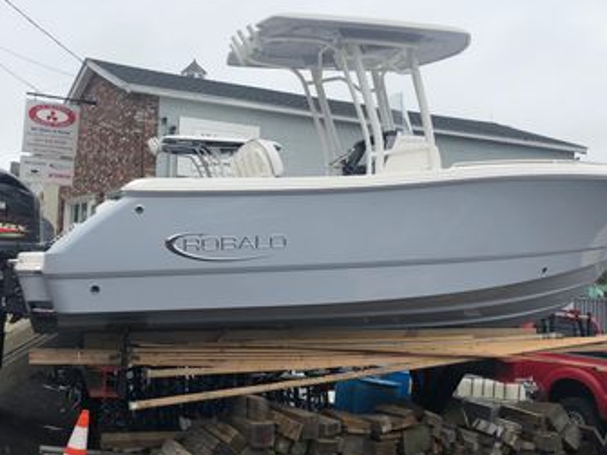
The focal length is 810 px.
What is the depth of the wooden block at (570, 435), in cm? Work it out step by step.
Endpoints: (567, 417), (576, 450)
Actual span ≈ 24.4 cm
Span in pixels = √((576 − 567)² + (450 − 417)²) = 34 px
Depth = focal length × actual span / span in pixels = 810 × 24.4 / 34 = 581.3 cm
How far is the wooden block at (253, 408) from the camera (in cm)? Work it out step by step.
Endpoints: (232, 406), (269, 411)
Actual span ≈ 25.8 cm
Span in pixels = √((269 − 232)² + (411 − 406)²) = 37 px
Depth = focal length × actual span / span in pixels = 810 × 25.8 / 37 = 564.8 cm
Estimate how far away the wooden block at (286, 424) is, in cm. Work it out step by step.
Endpoints: (273, 418), (302, 432)
Actual span ≈ 21.5 cm
Span in pixels = √((302 − 273)² + (432 − 418)²) = 32 px
Depth = focal length × actual span / span in pixels = 810 × 21.5 / 32 = 544.2 cm
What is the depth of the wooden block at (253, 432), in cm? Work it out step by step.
Endpoints: (230, 423), (275, 429)
Actual span ≈ 29.5 cm
Span in pixels = √((275 − 230)² + (429 − 423)²) = 45 px
Depth = focal length × actual span / span in pixels = 810 × 29.5 / 45 = 531.0 cm
